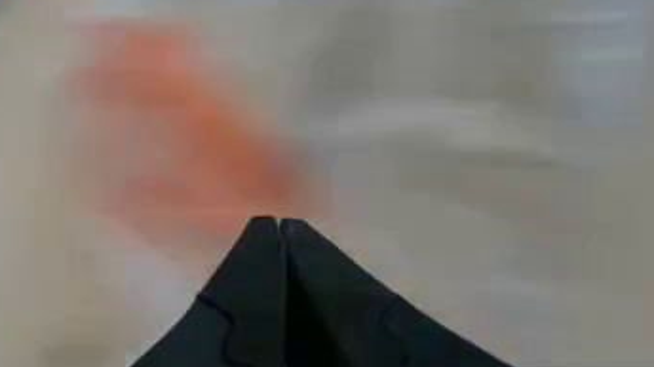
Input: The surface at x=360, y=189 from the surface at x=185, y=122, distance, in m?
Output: 0.055
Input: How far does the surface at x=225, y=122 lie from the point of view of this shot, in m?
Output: 0.182
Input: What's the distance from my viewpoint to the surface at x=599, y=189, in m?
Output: 0.182
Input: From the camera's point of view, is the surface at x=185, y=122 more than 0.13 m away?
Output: Yep
